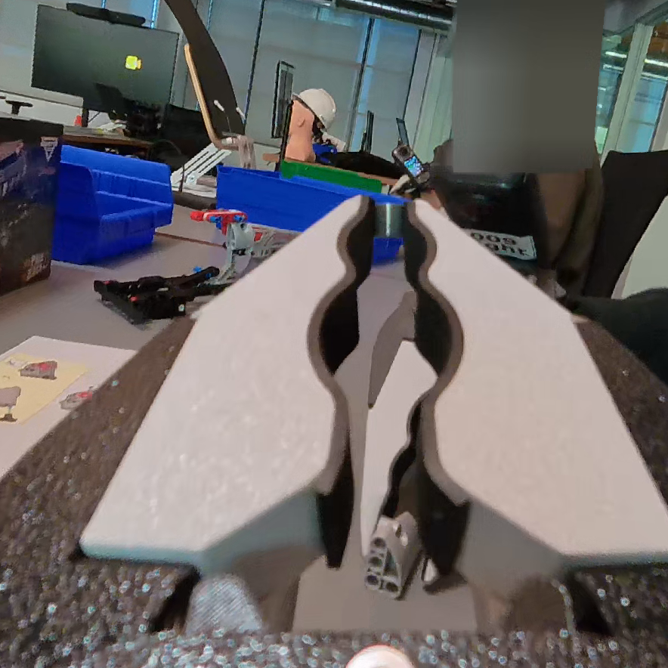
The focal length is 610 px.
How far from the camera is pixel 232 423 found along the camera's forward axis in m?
0.082

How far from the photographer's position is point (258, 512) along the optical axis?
7.1cm

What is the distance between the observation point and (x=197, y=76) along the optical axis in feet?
4.249

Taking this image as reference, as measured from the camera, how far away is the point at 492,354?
89mm

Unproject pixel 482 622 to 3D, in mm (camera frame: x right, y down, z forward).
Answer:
(57, 106, 237)

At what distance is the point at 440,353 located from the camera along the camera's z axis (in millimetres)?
104

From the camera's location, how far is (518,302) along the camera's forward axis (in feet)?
0.322

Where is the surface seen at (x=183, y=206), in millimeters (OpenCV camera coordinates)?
(-291, -261, 1211)

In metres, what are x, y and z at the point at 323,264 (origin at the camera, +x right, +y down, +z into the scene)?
(-0.001, -0.013, 0.110)

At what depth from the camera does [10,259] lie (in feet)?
1.679

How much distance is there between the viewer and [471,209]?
0.271 metres

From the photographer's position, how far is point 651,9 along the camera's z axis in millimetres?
4243
